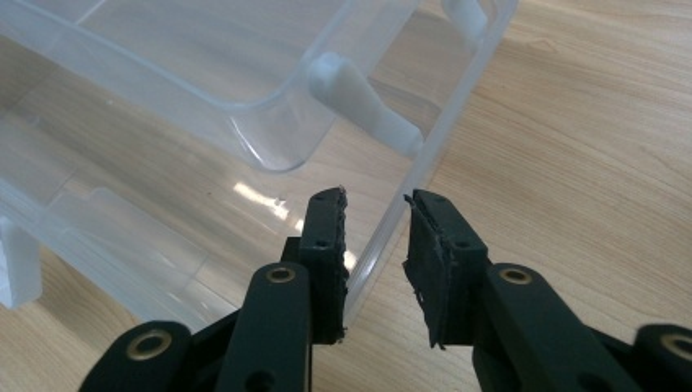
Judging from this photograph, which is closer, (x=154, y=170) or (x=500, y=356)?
(x=500, y=356)

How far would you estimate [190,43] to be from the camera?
28.4 centimetres

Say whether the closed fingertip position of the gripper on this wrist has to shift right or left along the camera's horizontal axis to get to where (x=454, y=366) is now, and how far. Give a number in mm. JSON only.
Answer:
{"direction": "right", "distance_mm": 45}

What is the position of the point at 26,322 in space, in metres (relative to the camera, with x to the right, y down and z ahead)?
(-0.181, 0.072, 0.200)

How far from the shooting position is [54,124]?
261mm

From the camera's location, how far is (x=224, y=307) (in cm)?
19.5

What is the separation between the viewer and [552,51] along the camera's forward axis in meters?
0.252

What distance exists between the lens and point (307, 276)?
2.83 inches

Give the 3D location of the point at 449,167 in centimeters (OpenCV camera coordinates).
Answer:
(6.5, -1.8, 22.0)

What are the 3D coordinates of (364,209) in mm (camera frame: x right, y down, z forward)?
(12, 8, 212)

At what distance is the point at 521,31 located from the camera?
10.30 inches

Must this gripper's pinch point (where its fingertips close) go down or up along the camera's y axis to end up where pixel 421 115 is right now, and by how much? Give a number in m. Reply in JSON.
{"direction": "up", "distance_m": 0.061}

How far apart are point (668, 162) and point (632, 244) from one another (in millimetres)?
61

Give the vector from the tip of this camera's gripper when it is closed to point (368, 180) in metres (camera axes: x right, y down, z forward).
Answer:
(0.005, -0.016, 0.108)

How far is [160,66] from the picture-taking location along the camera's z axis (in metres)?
0.280

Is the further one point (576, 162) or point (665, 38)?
point (665, 38)

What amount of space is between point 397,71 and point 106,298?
0.771ft

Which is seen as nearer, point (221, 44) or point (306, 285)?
point (306, 285)

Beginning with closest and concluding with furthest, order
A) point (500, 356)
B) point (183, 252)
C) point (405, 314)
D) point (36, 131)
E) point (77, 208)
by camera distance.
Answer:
point (500, 356) < point (405, 314) < point (183, 252) < point (77, 208) < point (36, 131)

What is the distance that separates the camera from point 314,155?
23.0 cm

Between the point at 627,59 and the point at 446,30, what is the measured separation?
0.125 m

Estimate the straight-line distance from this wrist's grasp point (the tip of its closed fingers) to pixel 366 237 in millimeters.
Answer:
93

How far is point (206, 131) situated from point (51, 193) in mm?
112

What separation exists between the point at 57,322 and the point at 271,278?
202mm

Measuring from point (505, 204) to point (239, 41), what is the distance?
0.231m

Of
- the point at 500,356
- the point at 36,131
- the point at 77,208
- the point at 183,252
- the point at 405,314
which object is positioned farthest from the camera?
the point at 36,131

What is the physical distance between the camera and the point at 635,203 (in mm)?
201
